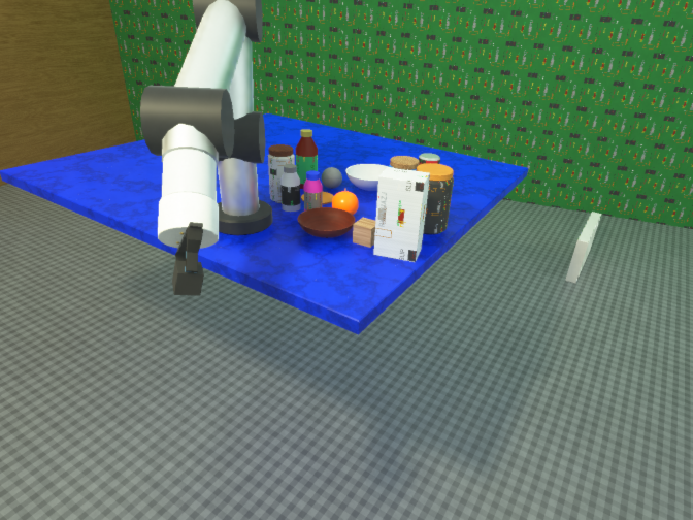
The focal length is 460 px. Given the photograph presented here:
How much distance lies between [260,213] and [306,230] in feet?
0.396

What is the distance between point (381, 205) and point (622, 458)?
139.1cm

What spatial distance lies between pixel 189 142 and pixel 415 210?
41.2cm

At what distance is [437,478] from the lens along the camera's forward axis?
1507 mm

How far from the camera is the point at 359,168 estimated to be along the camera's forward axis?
52.26 inches

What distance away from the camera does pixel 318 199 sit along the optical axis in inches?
42.69

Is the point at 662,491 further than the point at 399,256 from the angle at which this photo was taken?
Yes

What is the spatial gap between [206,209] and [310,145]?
61.2 centimetres

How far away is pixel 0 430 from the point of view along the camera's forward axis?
1663 mm

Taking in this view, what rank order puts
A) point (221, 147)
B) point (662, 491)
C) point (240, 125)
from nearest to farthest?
point (221, 147)
point (240, 125)
point (662, 491)

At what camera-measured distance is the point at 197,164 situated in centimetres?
67.1

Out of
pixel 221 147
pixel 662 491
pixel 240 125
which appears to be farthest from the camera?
pixel 662 491

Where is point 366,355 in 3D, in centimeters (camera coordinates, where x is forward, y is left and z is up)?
(203.1, -8.9, -41.8)

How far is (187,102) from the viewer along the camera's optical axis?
0.684 metres

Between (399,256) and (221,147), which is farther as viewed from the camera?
(399,256)

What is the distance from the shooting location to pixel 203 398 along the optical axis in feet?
5.905

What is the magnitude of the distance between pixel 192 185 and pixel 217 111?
11.7cm

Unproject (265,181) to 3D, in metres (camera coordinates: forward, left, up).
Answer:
(1.306, 0.224, 0.220)

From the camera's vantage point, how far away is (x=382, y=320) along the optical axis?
7.405ft

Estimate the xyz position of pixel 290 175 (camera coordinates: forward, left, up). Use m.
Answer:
(1.089, 0.130, 0.196)

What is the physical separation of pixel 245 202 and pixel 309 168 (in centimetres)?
28.7

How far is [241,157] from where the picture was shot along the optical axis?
3.104 feet
